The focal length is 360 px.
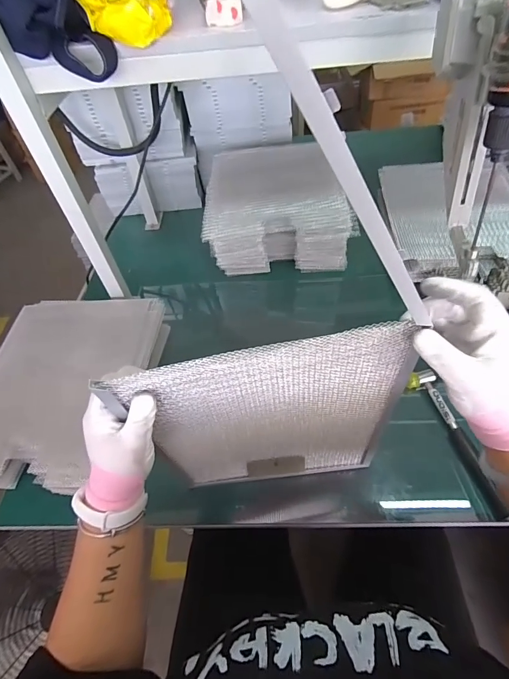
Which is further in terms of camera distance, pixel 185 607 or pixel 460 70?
pixel 185 607

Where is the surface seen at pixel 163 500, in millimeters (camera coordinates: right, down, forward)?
(-180, 316, 711)

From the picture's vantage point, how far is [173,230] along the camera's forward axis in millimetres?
1043

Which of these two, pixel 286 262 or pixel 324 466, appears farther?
pixel 286 262

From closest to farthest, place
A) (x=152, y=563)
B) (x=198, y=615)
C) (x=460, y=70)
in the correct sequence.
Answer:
(x=460, y=70) < (x=198, y=615) < (x=152, y=563)

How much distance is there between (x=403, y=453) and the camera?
0.70 metres

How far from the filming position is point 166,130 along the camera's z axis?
83.1 centimetres

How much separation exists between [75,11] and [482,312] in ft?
1.81

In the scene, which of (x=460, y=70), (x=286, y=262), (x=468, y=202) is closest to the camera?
(x=460, y=70)

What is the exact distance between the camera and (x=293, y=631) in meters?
0.30

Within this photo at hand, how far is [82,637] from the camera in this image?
0.34 metres

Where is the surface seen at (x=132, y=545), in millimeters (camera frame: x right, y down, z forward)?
(-125, 211, 370)

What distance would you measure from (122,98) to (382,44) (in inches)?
22.71

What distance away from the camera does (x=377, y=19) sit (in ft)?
1.41

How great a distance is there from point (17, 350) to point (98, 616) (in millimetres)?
515

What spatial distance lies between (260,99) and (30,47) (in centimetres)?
55.9

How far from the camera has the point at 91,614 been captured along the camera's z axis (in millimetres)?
344

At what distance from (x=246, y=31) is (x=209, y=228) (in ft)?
1.05

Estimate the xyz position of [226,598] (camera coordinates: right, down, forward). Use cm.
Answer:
(-5.5, 50.0, 69.9)

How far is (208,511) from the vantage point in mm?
736

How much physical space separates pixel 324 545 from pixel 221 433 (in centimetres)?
84.2

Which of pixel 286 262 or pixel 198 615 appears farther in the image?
pixel 286 262

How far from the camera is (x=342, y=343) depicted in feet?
1.01
